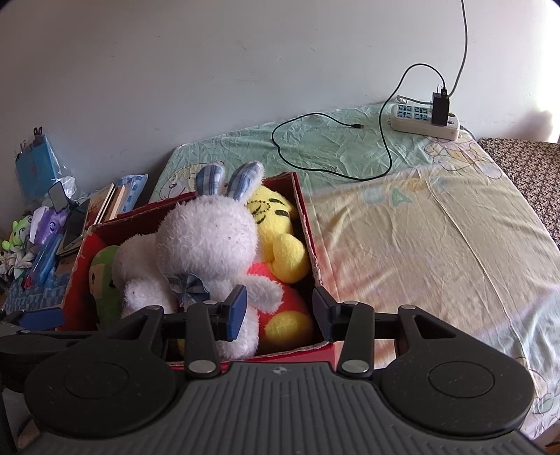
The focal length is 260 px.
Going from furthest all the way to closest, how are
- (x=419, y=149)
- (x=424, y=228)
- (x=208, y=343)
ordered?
(x=419, y=149)
(x=424, y=228)
(x=208, y=343)

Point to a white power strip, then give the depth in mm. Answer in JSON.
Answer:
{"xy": [424, 120], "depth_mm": 484}

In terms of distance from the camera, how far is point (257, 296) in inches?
6.70

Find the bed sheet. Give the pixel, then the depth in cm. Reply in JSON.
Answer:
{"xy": [420, 228], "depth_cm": 34.7}

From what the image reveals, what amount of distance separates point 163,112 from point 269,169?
0.368 m

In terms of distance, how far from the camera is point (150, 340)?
6.4cm

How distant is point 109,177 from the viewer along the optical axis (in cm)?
73.0

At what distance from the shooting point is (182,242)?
157 millimetres

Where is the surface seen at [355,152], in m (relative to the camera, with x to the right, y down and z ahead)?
(0.148, -0.149, 0.498)

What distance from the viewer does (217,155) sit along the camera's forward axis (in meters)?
0.596

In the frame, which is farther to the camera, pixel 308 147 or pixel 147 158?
pixel 147 158

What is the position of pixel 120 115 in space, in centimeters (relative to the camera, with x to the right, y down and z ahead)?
(-45.7, -31.5, 58.9)

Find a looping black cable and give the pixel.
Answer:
(331,172)

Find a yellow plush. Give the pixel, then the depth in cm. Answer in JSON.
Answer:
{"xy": [276, 224], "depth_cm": 22.1}

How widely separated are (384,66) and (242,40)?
365mm

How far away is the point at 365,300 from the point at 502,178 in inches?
15.33

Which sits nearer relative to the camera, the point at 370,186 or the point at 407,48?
the point at 370,186

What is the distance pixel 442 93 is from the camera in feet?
1.350

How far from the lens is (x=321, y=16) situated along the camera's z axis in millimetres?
457

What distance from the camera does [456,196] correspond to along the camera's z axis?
369 mm

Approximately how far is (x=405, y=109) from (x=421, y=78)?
165 millimetres
